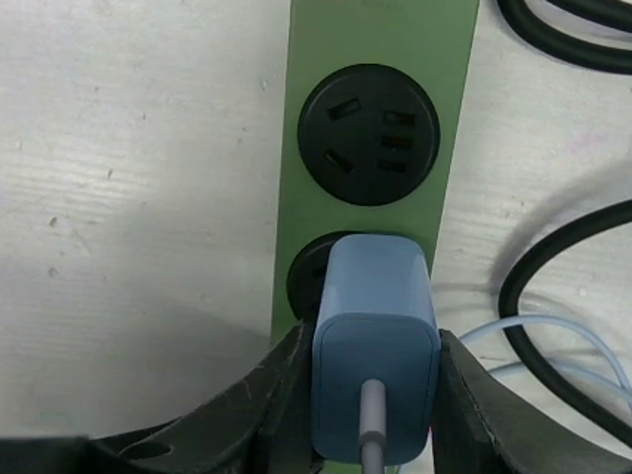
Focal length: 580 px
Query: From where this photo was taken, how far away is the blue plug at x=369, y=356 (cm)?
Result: 12.6 centimetres
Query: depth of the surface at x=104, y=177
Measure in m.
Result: 0.196 metres
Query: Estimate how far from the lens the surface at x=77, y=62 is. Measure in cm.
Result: 18.4 centimetres
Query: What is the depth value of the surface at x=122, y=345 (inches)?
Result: 8.6 inches
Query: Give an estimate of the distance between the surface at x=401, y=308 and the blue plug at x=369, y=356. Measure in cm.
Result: 1.3 centimetres
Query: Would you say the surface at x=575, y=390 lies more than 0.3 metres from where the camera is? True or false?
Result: false
